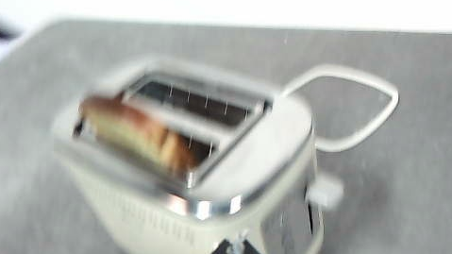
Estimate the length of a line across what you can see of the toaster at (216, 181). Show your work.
Real size ≈ 26.7 cm
Edges: (54, 135), (322, 212)
Size in the image = √((322 − 54)² + (212 − 135)²) = 279 px
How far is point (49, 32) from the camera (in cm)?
103.4
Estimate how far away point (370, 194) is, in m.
0.515
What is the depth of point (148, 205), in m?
0.338
